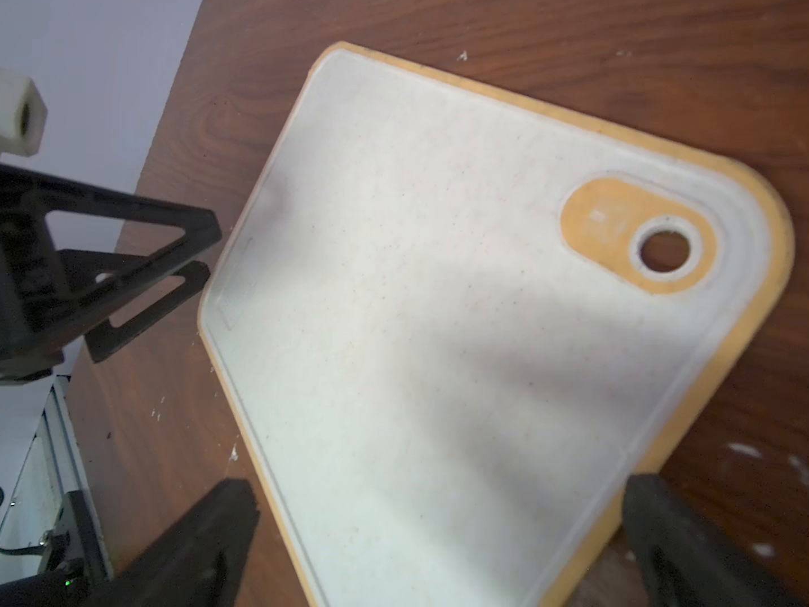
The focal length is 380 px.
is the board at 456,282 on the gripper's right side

yes

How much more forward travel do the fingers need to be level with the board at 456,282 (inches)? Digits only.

2.6

